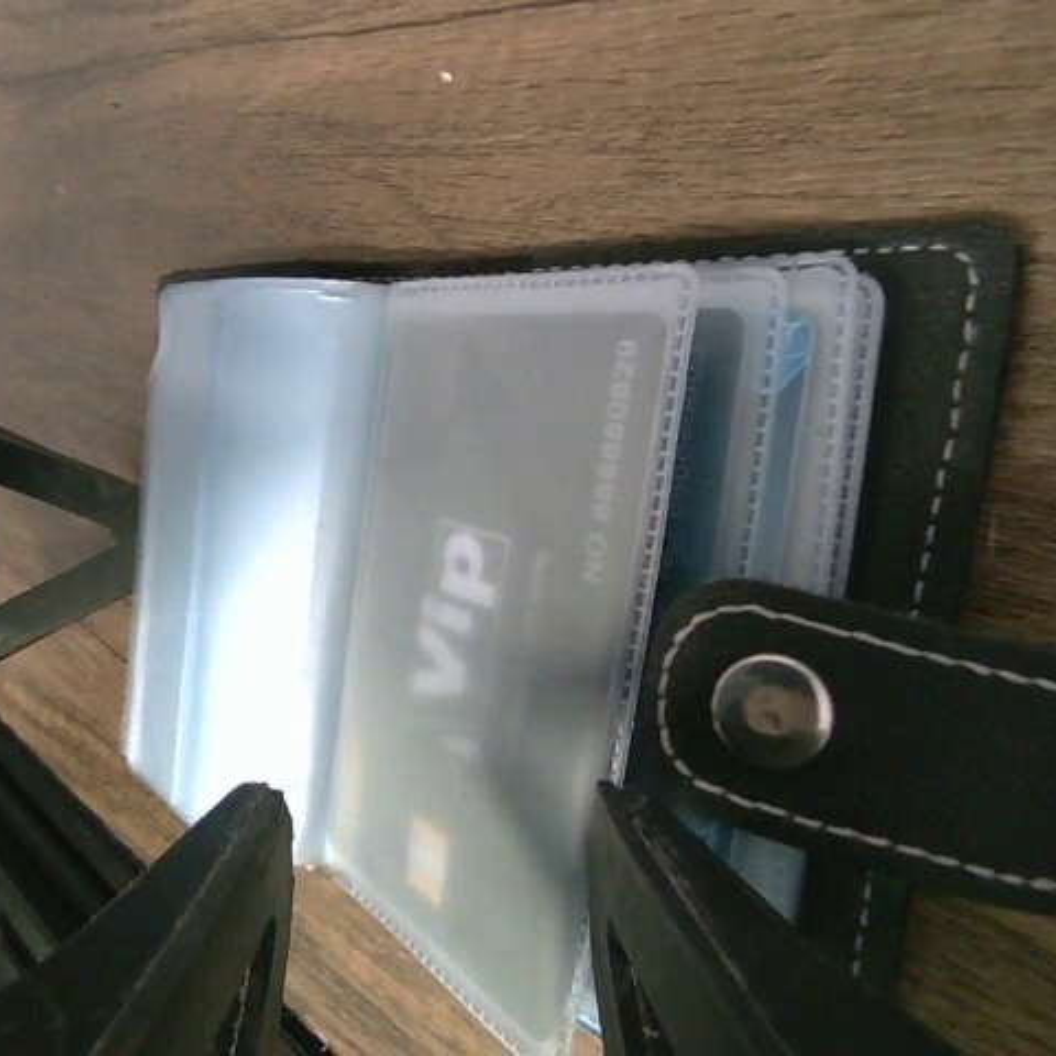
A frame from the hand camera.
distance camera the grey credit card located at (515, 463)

11.0 centimeters

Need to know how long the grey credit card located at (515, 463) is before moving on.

8.7 centimeters

